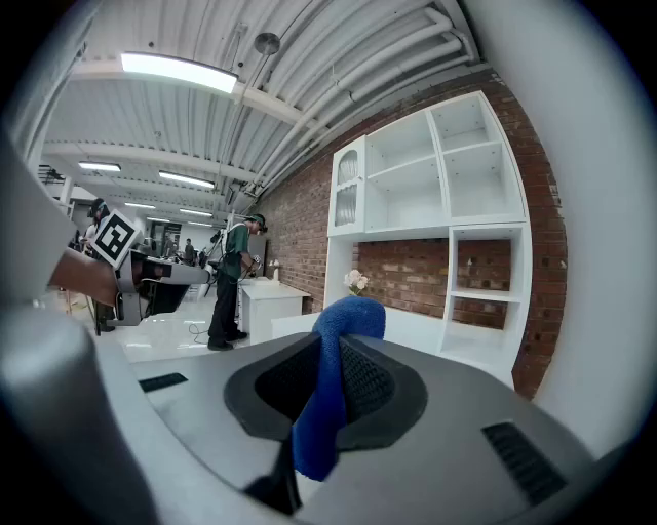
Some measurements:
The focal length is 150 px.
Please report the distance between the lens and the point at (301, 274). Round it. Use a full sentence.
The z-distance from the camera to the point at (301, 274) is 1.9 m.

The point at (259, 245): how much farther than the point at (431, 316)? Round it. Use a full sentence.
Compared with the point at (431, 316), the point at (259, 245) is farther from the lens by 1.9 m.

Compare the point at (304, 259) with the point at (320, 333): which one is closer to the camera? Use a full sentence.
Between the point at (304, 259) and the point at (320, 333), the lens is nearest to the point at (320, 333).

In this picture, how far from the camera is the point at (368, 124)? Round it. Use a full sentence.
From where the picture was taken, the point at (368, 124) is about 1.2 m away.

